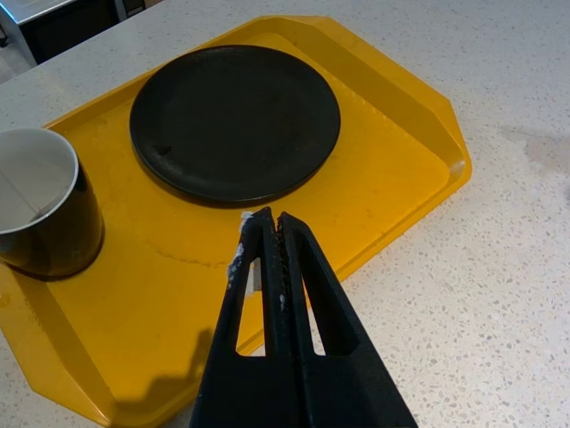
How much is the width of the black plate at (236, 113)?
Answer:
Roughly 20.0 cm.
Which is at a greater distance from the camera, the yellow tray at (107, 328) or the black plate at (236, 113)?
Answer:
The black plate.
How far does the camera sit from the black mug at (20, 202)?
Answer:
Roughly 33.8 cm.
